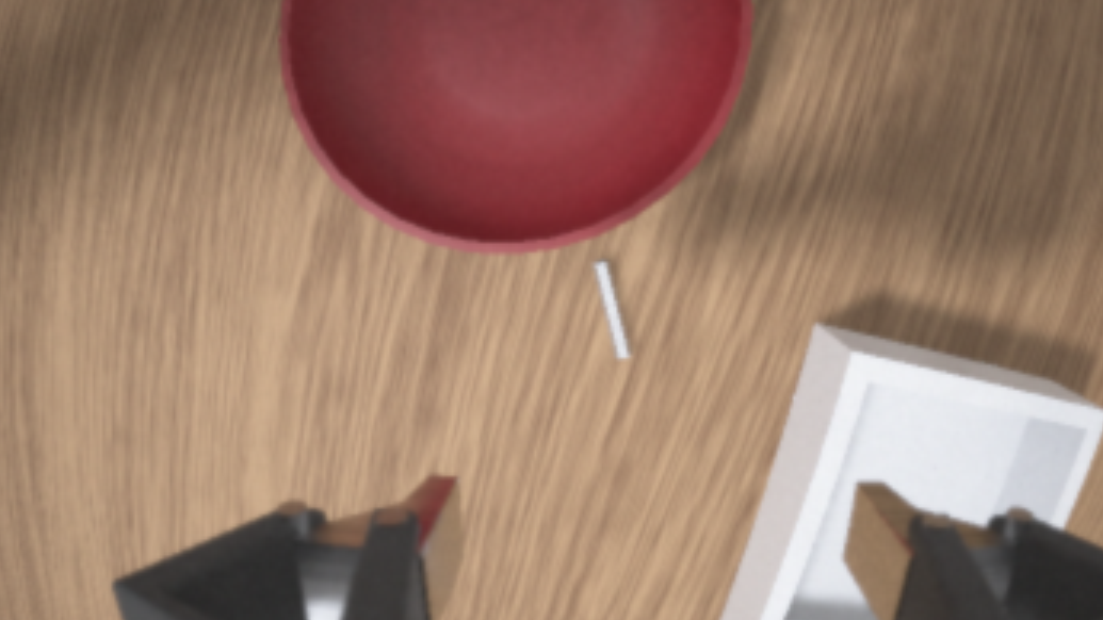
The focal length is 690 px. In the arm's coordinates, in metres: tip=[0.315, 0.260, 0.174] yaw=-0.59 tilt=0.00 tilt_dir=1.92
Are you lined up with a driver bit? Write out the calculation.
Driver bit: at (612, 308)
Going straight down, the gripper lands at: (635, 351)
Offset right in the image ≈ -0.009 m
Offset up in the image ≈ 0.015 m
Image right, in the arm's axes = (cos(yaw), sin(yaw)) = (cos(-0.59), sin(-0.59)) = (0.831, -0.556)
Image up, in the arm's axes = (-sin(yaw), cos(yaw)) = (0.556, 0.831)
Move = offset right × image right + offset up × image up = -0.009 × (0.831, -0.556) + 0.015 × (0.556, 0.831) = (0.001, 0.017) m
Target = tip + move = (0.315, 0.260) + (0.001, 0.017) = (0.316, 0.277) m
Length of the move = √(0.001² + 0.017²) = 0.017 m
Lined up (within 0.02 m)? 0.017 < 0.02, so yes
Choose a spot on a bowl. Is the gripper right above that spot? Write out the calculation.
Bowl: at (516, 27)
Going straight down, the gripper lands at: (635, 351)
Offset right in the image ≈ -0.040 m
Offset up in the image ≈ 0.102 m
Image right, in the arm's axes = (cos(yaw), sin(yaw)) = (cos(-0.59), sin(-0.59)) = (0.831, -0.556)
Image up, in the arm's axes = (-sin(yaw), cos(yaw)) = (0.556, 0.831)
Move = offset right × image right + offset up × image up = -0.040 × (0.831, -0.556) + 0.102 × (0.556, 0.831) = (0.023, 0.107) m
Target = tip + move = (0.315, 0.260) + (0.023, 0.107) = (0.338, 0.367) m
Length of the move = √(0.023² + 0.107²) = 0.109 m
Lined up (within 0.02 m)? 0.109 ≥ 0.02, so no
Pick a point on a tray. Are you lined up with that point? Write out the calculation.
Tray: at (912, 458)
Going straight down, the gripper lands at: (635, 351)
Offset right in the image ≈ 0.102 m
Offset up in the image ≈ -0.037 m
Image right, in the arm's axes = (cos(yaw), sin(yaw)) = (cos(-0.59), sin(-0.59)) = (0.831, -0.556)
Image up, in the arm's axes = (-sin(yaw), cos(yaw)) = (0.556, 0.831)
Move = offset right × image right + offset up × image up = 0.102 × (0.831, -0.556) + (-0.037) × (0.556, 0.831) = (0.064, -0.087) m
Target = tip + move = (0.315, 0.260) + (0.064, -0.087) = (0.379, 0.173) m
Length of the move = √(0.064² + (-0.087)²) = 0.108 m
Lined up (within 0.02 m)? 0.108 ≥ 0.02, so no
